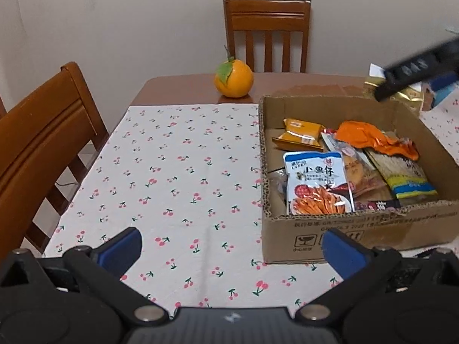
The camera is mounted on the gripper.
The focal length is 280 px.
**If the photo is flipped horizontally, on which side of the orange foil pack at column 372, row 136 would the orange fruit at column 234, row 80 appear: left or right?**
right

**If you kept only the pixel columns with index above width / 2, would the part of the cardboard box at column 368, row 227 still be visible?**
yes

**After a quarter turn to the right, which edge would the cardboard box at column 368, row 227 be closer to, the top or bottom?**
bottom

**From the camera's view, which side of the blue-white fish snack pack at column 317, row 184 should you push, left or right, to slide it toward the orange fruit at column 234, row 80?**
right

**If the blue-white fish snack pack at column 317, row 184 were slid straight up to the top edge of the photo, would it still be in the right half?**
yes

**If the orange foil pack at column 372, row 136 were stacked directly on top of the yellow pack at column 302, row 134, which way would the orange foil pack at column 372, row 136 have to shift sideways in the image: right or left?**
left

